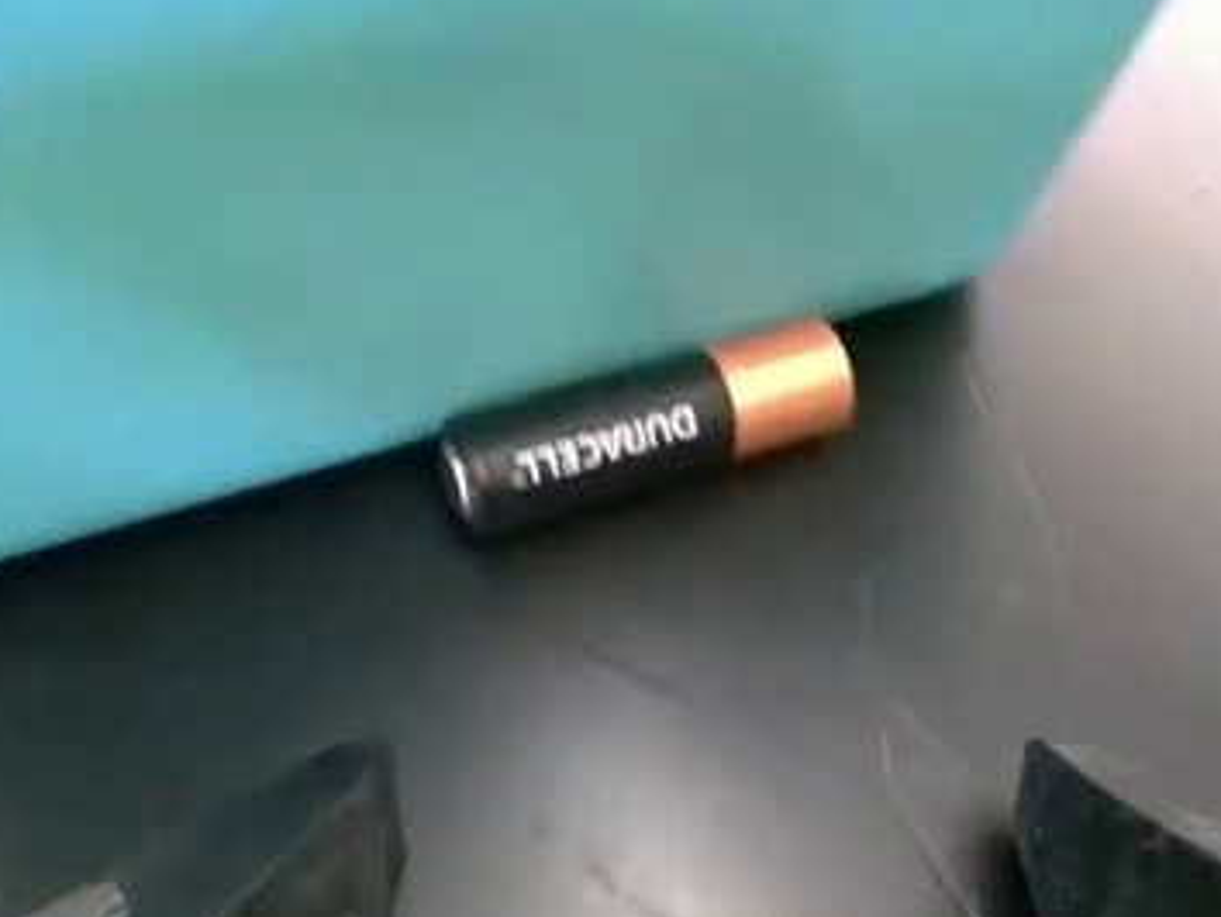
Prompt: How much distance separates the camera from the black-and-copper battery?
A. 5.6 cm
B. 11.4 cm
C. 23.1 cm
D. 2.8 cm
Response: B

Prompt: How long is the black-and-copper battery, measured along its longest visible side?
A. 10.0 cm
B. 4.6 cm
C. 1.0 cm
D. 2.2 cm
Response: B

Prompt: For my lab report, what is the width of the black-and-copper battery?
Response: 1.2 cm.

